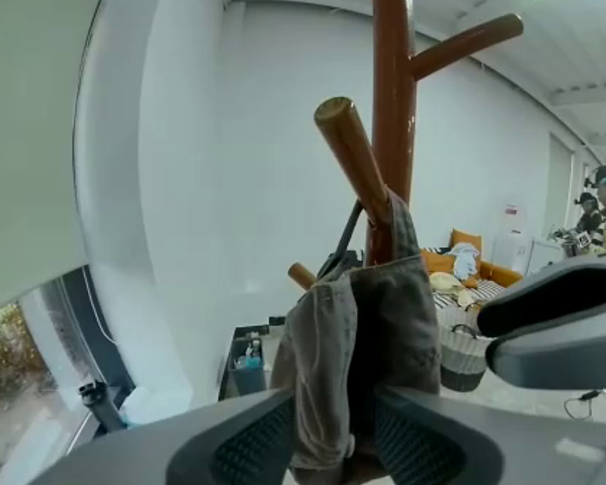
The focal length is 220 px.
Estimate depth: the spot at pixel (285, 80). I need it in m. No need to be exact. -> around 1.6 metres
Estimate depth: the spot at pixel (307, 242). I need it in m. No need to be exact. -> around 1.8 metres
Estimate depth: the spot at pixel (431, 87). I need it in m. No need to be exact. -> around 1.7 metres
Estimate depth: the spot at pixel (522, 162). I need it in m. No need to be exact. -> around 1.9 metres
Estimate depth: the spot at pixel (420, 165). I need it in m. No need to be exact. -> around 1.8 metres
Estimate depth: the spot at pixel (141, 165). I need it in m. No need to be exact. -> around 0.6 metres
